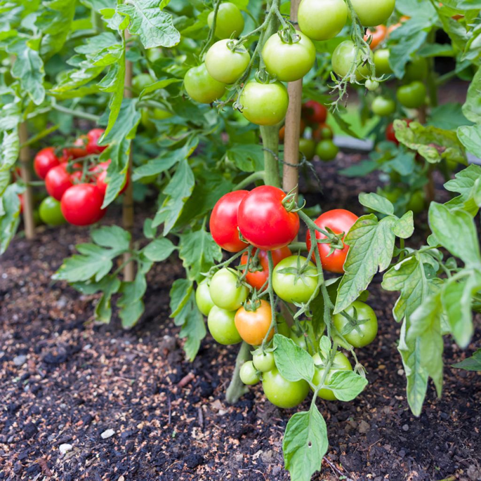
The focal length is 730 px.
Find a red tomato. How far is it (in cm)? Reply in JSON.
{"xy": [267, 219], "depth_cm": 75.2}
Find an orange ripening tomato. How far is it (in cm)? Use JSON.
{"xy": [254, 323], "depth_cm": 80.0}
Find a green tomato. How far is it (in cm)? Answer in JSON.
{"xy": [288, 58], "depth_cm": 71.7}
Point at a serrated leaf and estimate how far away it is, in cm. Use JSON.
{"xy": [365, 256], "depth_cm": 75.5}
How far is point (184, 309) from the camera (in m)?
0.977
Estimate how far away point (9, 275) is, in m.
1.289
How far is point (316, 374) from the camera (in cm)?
77.5
